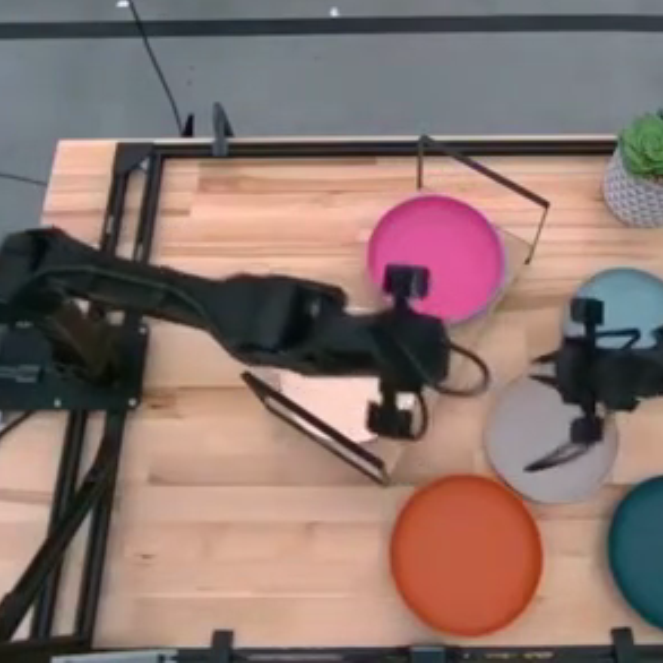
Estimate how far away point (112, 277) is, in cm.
63.1
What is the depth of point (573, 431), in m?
0.89
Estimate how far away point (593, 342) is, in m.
0.91
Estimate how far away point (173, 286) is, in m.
0.64
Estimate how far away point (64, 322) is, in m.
0.79
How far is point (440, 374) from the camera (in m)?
0.69
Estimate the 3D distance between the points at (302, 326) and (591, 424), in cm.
40.8
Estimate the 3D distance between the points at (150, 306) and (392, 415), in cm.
26.3
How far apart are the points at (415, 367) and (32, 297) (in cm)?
35.3
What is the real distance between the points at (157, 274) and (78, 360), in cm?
32.5
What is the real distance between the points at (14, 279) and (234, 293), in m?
0.21
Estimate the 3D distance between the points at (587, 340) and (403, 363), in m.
0.37
